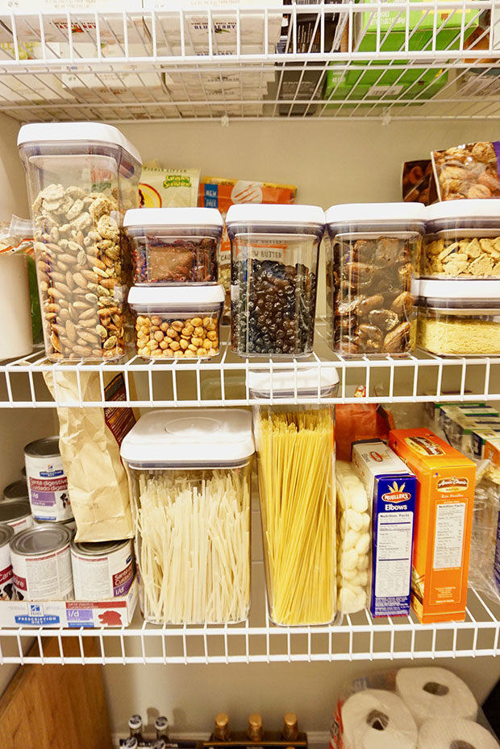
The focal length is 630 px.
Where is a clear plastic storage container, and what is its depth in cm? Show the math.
Position in the image: (297, 492)
Edge pixels: (292, 371), (304, 622)
Apparent size = √((304 - 292)² + (622 - 371)²) = 251 px
Actual size ≈ 29.6 cm
Depth = focal length · actual size / apparent size = 630 · 29.6 / 251 = 74.3 cm
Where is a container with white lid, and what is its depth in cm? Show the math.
Position in the image: (81, 233)
Edge pixels: (76, 122), (85, 359)
Apparent size = √((85 - 76)² + (359 - 122)²) = 237 px
Actual size ≈ 26.3 cm
Depth = focal length · actual size / apparent size = 630 · 26.3 / 237 = 69.9 cm
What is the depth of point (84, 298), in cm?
70.1
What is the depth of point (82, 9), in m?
0.67
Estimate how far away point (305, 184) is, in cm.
93.9
